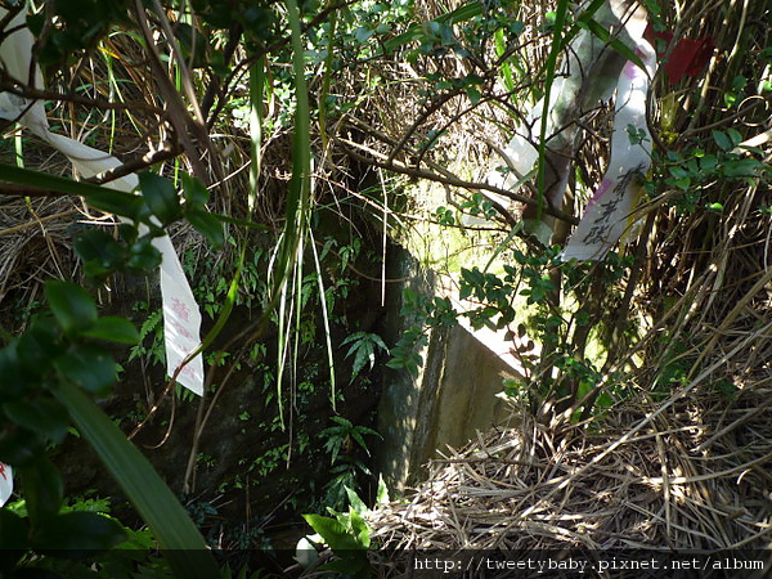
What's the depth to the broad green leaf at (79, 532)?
Approximately 69.1 centimetres.
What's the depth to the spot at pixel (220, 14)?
Approximately 79.8 centimetres.
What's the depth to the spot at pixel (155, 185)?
Approximately 72.4 centimetres.
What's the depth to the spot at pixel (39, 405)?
Approximately 66.3 centimetres.
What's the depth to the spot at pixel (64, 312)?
Approximately 66.8 centimetres.
